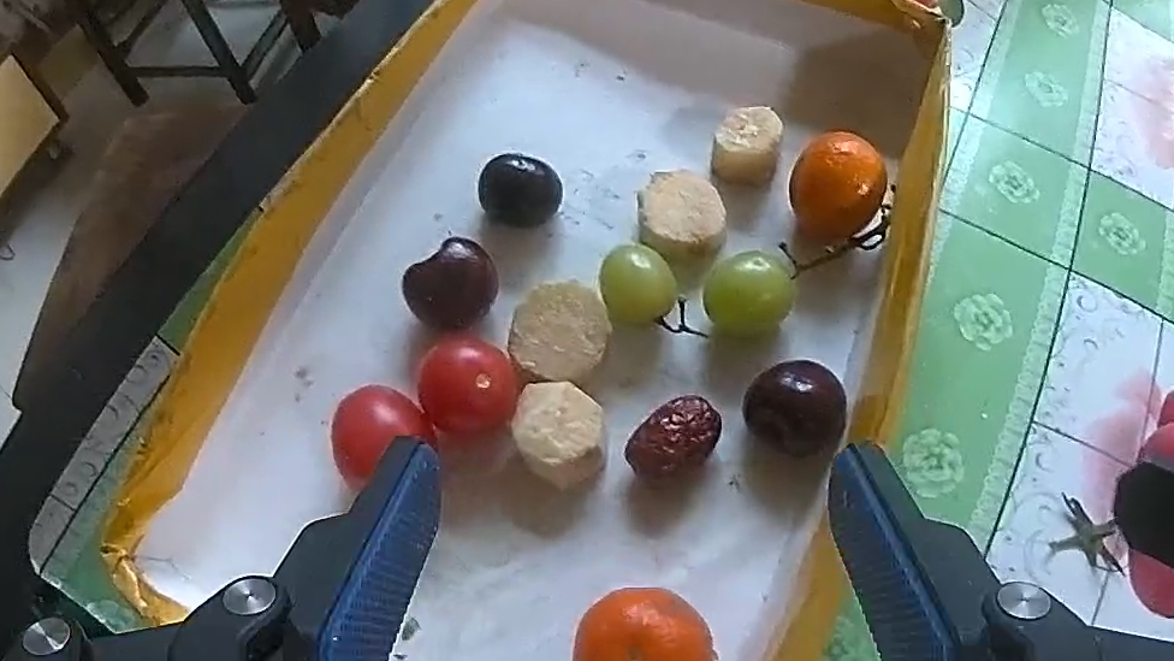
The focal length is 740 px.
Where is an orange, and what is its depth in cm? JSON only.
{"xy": [644, 649], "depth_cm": 16.4}
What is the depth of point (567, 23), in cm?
29.8
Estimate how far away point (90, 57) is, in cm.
140.0
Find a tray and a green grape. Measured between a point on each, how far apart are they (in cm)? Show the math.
Tray: at (591, 46), depth: about 29.3 cm
Green grape: at (638, 285), depth: about 22.9 cm
Gap in the image plane: about 9.9 cm
Depth gap = 29.3 - 22.9 = 6.4 cm
Distance = sqrt(gap in the image plane^2 + depth gap^2) = sqrt(9.9^2 + 6.4^2) = 11.8 cm
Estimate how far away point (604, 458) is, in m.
0.214
